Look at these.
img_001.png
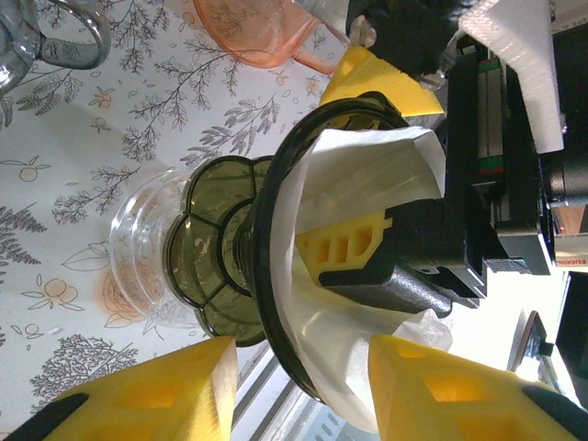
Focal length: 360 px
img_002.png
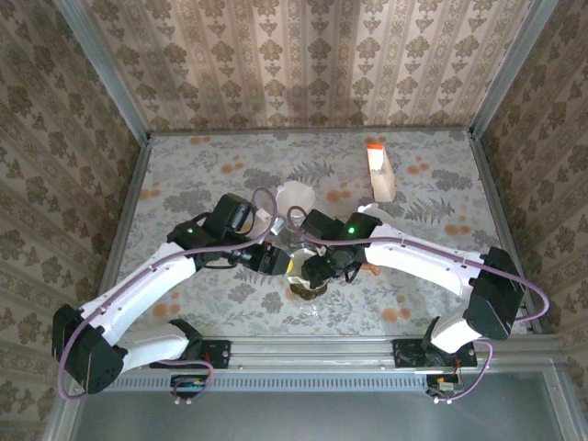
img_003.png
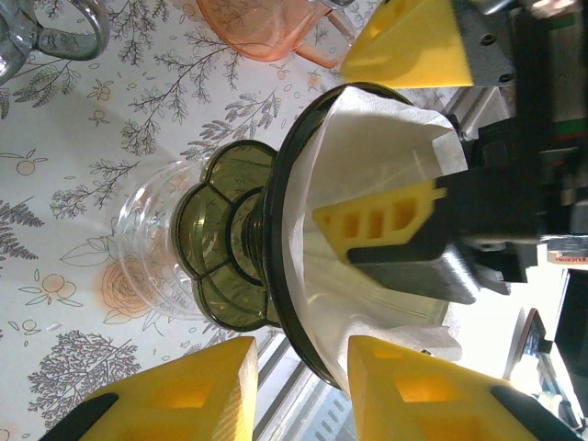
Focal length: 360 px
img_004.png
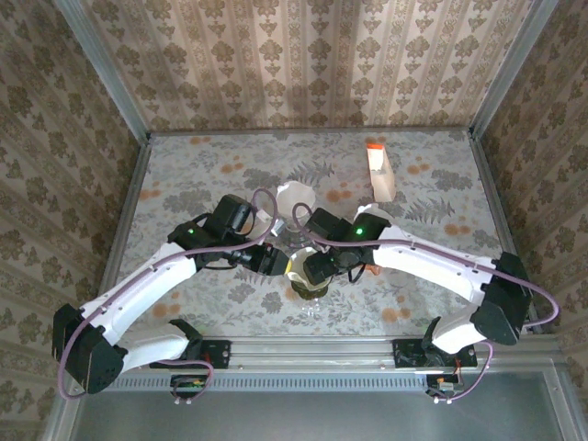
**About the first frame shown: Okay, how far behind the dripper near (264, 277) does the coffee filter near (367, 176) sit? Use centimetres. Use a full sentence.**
Along the optical axis, the coffee filter near (367, 176) lies beyond the dripper near (264, 277) by 4 cm.

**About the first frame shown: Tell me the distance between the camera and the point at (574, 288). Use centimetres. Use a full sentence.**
From where the picture was taken, the point at (574, 288) is about 86 cm away.

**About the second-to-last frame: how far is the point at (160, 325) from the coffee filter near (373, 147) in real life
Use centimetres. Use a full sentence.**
The coffee filter near (373, 147) and the point at (160, 325) sit about 19 cm from each other.

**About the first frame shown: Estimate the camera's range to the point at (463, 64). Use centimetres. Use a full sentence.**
Along the camera's viewing axis, the point at (463, 64) is 11 cm out.

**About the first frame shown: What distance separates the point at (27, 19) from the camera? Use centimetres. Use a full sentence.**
The range from the camera to the point at (27, 19) is 18 cm.

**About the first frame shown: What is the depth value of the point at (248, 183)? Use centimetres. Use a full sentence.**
The distance from the camera to the point at (248, 183) comes out to 17 cm.

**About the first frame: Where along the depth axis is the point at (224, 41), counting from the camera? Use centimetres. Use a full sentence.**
The point at (224, 41) is at a depth of 28 cm.

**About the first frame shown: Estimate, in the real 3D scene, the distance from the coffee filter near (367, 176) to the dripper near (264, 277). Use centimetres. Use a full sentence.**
distance from the coffee filter near (367, 176) to the dripper near (264, 277) is roughly 6 cm

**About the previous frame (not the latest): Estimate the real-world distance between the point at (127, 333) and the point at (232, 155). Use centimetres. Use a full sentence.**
From the point at (127, 333) to the point at (232, 155) it is 15 cm.

